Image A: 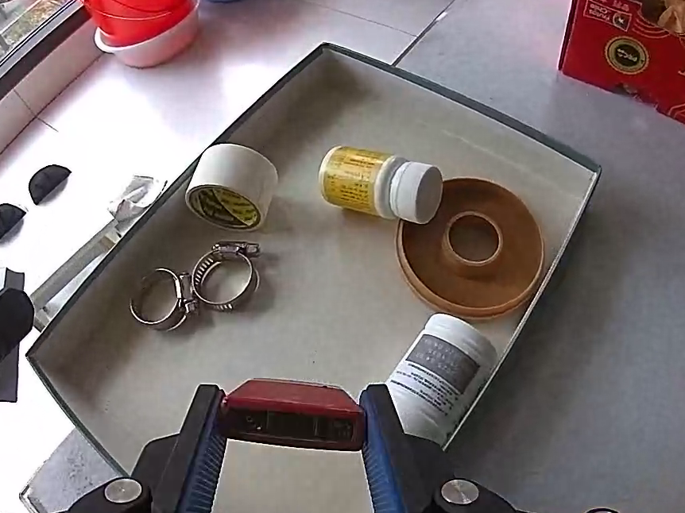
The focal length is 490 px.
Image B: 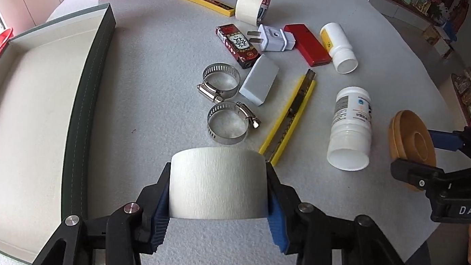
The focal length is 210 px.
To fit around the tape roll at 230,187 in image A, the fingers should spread 4.5 centimeters.
